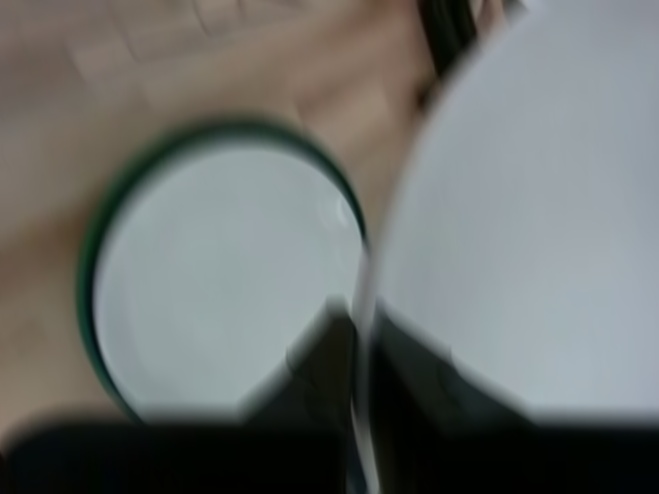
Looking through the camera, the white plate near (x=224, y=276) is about 329 mm away.
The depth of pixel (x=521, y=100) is 117 mm.
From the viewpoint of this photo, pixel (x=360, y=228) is 411 mm away.
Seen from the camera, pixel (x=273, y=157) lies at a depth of 332 mm.
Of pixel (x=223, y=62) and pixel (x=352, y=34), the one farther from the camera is pixel (x=352, y=34).
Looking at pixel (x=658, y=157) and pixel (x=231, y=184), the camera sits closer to pixel (x=658, y=157).
